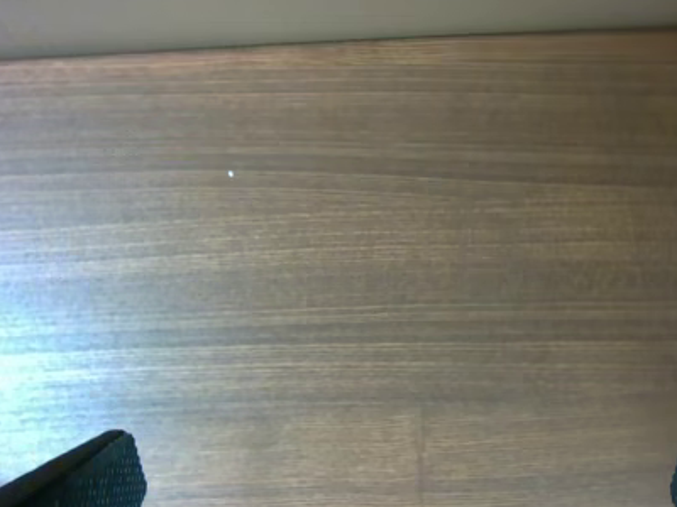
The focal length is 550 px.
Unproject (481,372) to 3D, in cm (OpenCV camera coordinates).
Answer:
(10.1, 8.4, 37.7)

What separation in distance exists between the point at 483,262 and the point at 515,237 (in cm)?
3.2

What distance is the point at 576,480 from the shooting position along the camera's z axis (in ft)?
1.155

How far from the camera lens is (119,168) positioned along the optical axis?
43.9cm

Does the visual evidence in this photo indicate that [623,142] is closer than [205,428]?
No

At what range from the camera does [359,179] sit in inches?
16.57

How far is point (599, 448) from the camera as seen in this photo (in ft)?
1.168

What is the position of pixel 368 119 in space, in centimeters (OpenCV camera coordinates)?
(2.5, -10.6, 43.3)

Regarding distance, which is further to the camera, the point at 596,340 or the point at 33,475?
the point at 596,340

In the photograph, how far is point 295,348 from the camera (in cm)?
39.2

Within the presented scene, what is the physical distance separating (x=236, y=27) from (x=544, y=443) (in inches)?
15.23

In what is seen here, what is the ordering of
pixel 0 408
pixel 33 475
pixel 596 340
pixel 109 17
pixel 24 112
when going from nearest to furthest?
pixel 33 475 < pixel 596 340 < pixel 0 408 < pixel 109 17 < pixel 24 112

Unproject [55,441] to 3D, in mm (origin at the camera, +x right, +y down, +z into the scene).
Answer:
(-187, 127, 391)

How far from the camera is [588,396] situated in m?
0.366

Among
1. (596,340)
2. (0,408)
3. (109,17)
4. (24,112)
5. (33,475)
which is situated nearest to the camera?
(33,475)

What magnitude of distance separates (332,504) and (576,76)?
1.230 ft

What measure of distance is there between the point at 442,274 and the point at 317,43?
0.217 m

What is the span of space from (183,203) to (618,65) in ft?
1.198

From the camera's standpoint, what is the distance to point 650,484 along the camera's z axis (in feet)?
1.137

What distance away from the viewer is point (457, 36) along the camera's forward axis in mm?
447

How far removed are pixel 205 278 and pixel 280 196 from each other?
0.080 m

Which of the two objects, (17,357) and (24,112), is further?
(24,112)

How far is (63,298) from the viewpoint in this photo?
0.417 metres
